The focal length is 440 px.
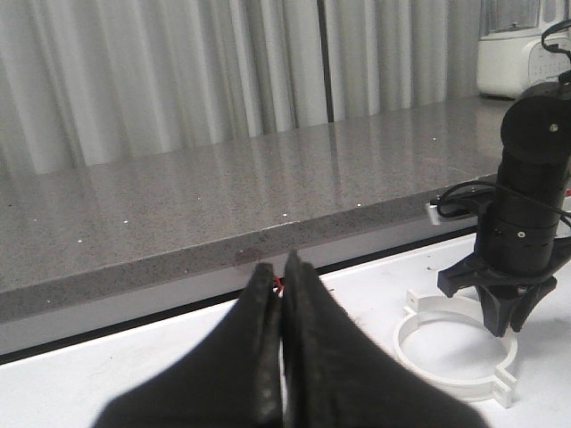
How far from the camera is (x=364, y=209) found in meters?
0.64

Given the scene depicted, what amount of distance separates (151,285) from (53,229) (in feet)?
0.79

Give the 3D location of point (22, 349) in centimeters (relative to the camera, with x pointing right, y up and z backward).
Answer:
(-33.8, -20.0, -56.5)

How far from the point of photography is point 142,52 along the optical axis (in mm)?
1082

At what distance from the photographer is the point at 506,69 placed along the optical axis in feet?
3.92

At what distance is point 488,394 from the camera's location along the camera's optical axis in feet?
1.34

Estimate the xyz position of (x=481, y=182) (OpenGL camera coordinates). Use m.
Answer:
(0.200, 0.012, -0.452)

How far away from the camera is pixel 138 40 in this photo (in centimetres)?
107.5

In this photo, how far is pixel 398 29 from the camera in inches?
50.81

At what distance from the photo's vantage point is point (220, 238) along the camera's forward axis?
597 mm

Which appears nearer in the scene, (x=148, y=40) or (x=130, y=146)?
(x=148, y=40)

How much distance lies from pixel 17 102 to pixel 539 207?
1092 mm

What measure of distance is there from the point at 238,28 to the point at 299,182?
1.822 ft

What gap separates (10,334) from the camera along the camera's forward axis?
1.811 ft

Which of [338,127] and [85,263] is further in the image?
[338,127]

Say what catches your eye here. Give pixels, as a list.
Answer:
- ring (447, 382)

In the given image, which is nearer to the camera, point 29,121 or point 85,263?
point 85,263

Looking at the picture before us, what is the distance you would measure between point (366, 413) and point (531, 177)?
1.225 ft
